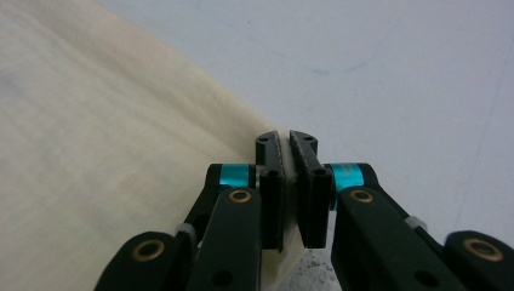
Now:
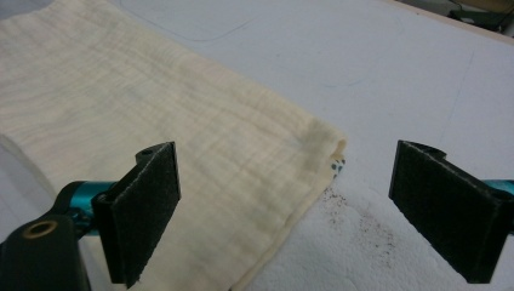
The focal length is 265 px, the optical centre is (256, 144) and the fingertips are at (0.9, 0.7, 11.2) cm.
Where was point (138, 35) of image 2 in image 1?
out of view
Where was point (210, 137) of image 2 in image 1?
[123, 166]
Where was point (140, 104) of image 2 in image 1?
[17, 104]
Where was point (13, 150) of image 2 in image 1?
out of view
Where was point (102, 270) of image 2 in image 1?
out of view
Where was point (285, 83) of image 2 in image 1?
[255, 65]
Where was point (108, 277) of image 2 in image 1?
out of view
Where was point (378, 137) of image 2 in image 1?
[387, 157]
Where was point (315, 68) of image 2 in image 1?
[301, 42]
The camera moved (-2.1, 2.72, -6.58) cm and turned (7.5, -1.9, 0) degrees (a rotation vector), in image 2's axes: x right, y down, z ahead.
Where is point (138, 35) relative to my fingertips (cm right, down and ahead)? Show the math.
In image 1: out of view, so can't triangulate
Depth by eye ≈ 24.9 cm
Right of the camera ≈ -11.2 cm
Down from the camera ≈ -10.4 cm
Offset = (right, down, depth) - fingertips = (-11.2, -10.4, 24.9) - (0.9, 0.7, 11.2) = (-12.1, -11.1, 13.7) cm
Would the fingertips close on that exact spot? no
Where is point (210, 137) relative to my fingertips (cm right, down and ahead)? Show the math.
In image 1: (123, 166)
Lens distortion: small
Without the rotation = (123, 166) rotated by (-7.5, 1.9, 0) degrees = (131, 201)
Parallax in x = 131 - 210 = -79 px
Pixels from centre = 131 - 256 = -125 px
Depth = (focal length × move right - pixels from centre × move ahead) / parallax = (265 × (-2.1) - (-125) × (-6.58)) / (-79) = (-556.5 - 822.5) / (-79) = -1379 / (-79) = 17.5 cm
Right of the camera = (x - centre x) × depth / focal length = (210 - 256) × 17.5 / 265 = -3.0 cm
Down from the camera = (y - centre y) × depth / focal length = (137 - 144) × 17.5 / 265 = -0.5 cm
Offset = (right, down, depth) - fingertips = (-3.0, -0.5, 17.5) - (0.9, 0.7, 11.2) = (-3.9, -1.2, 6.3) cm
Would the fingertips close on that exact spot? no
